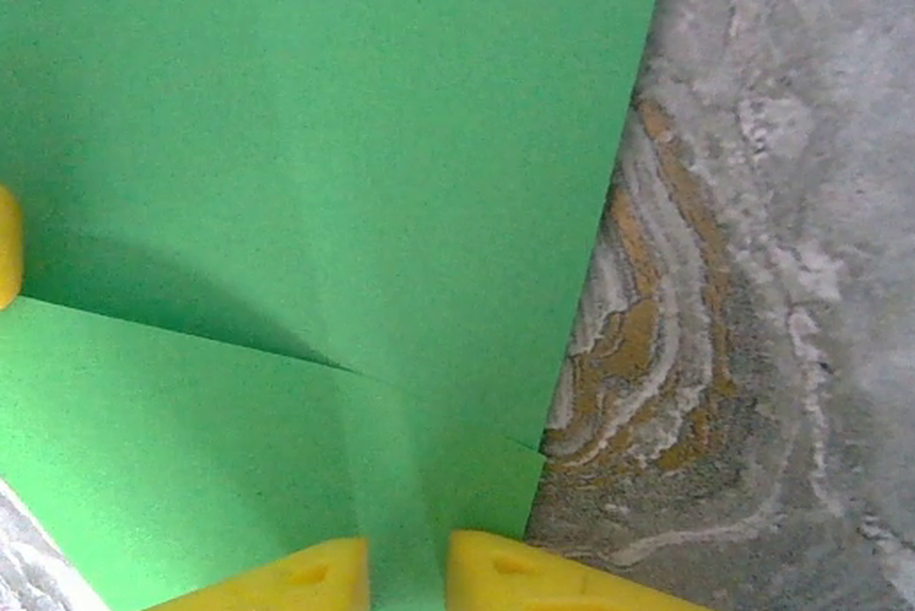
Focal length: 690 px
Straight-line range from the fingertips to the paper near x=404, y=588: 6 mm.
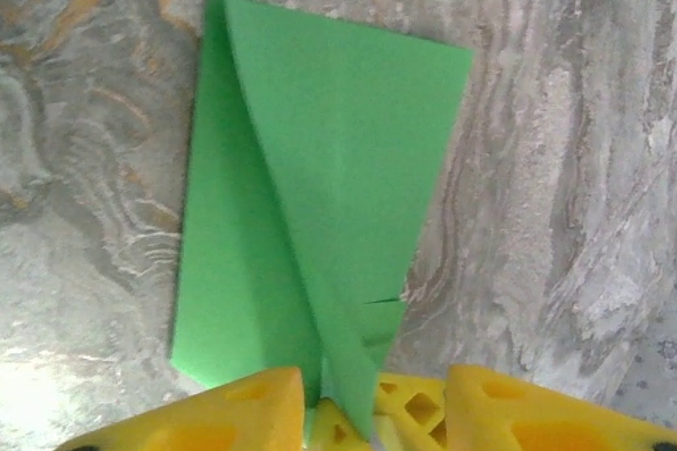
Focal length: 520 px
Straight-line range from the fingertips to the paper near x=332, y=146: 83 mm.
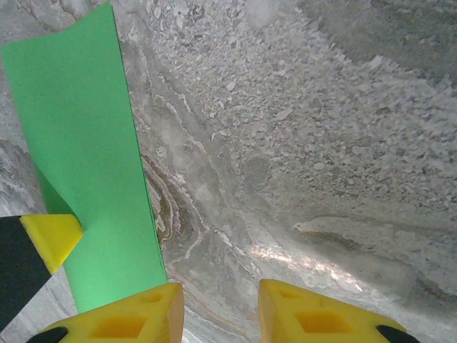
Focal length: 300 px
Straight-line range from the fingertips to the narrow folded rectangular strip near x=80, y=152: 129 mm.
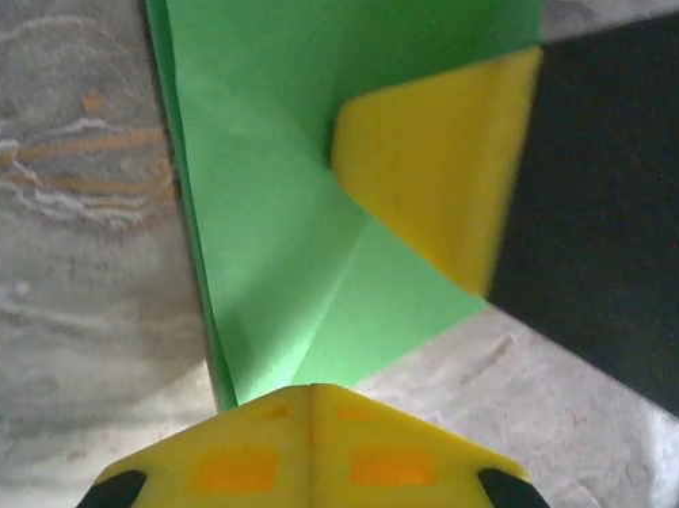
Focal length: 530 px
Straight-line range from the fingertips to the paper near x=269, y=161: 45 mm.
